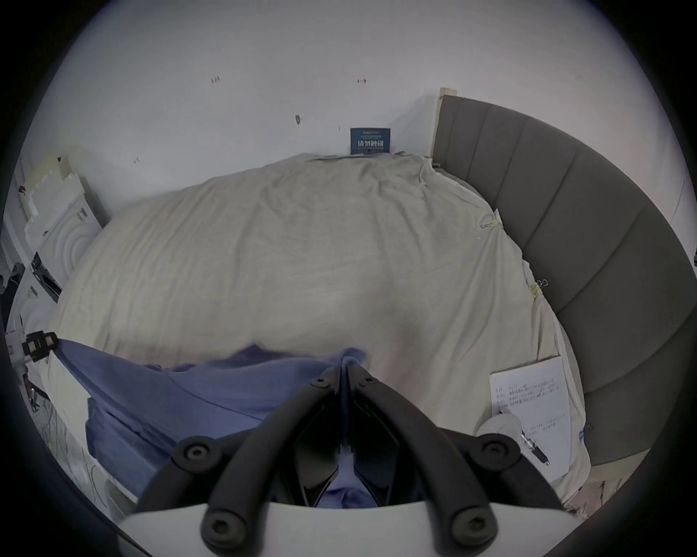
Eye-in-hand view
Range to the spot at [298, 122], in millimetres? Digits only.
698
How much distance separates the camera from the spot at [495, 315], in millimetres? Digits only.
276
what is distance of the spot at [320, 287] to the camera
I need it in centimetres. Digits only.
33.6
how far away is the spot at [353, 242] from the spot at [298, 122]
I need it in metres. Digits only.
0.702
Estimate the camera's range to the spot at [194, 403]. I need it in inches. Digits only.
8.2
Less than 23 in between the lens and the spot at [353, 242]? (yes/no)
yes
